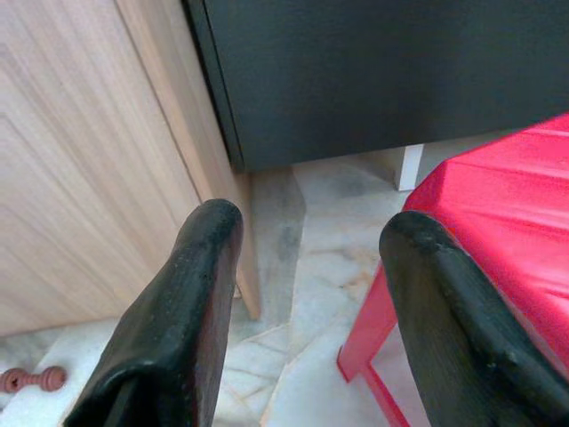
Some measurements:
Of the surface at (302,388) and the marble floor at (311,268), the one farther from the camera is the marble floor at (311,268).
